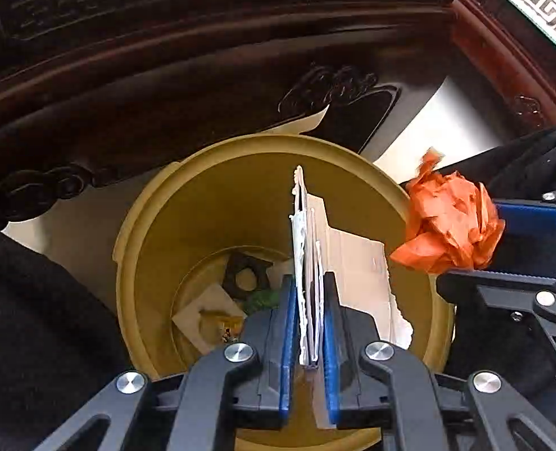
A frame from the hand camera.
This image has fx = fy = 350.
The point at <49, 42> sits 15 centimetres from the camera.
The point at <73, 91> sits 19 centimetres from the camera.
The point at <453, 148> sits 68 centimetres from the camera.
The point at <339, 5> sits 25 centimetres from the camera.
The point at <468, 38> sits 63 centimetres from the camera.
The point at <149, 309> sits 29 centimetres from the camera.
